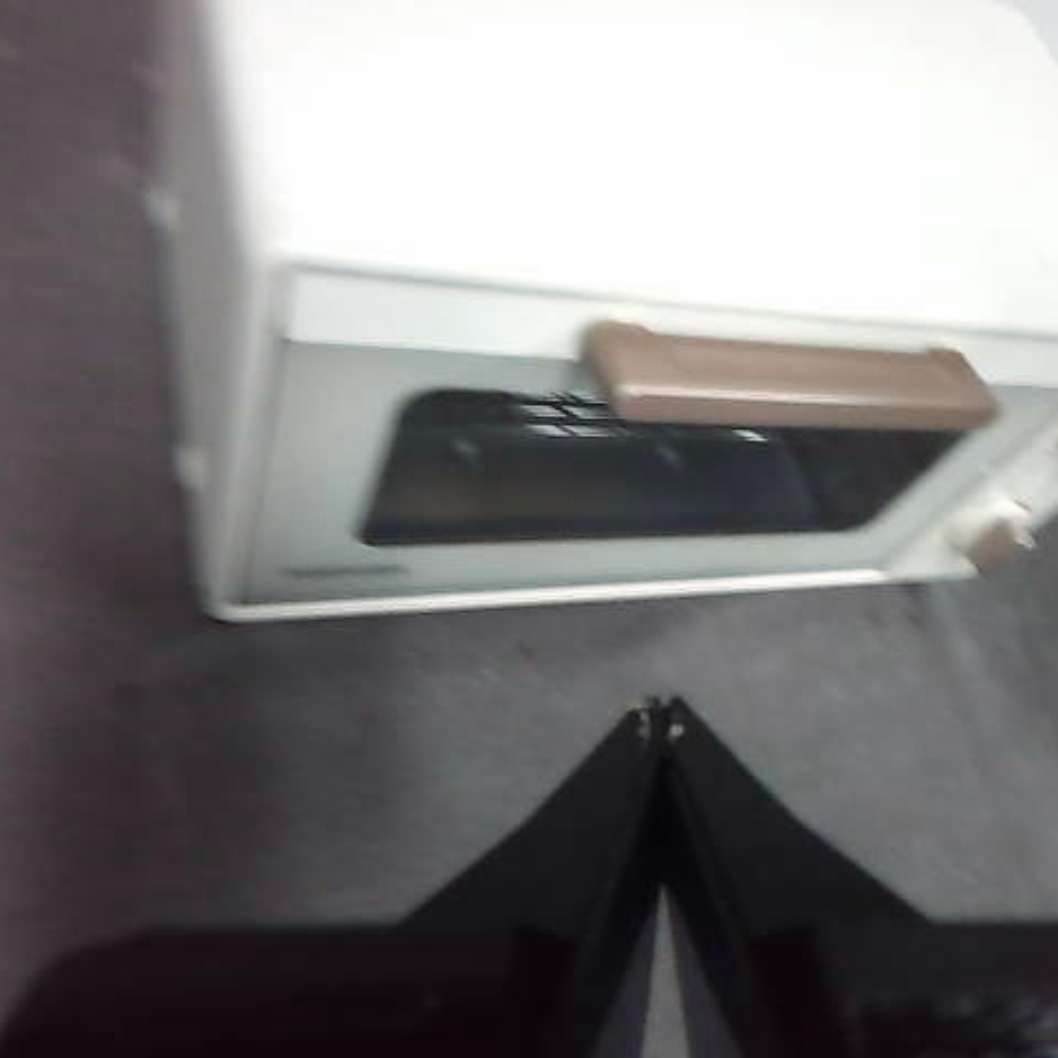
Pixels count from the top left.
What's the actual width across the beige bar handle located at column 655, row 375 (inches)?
1.0in
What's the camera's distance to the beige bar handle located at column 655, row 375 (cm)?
25.8cm
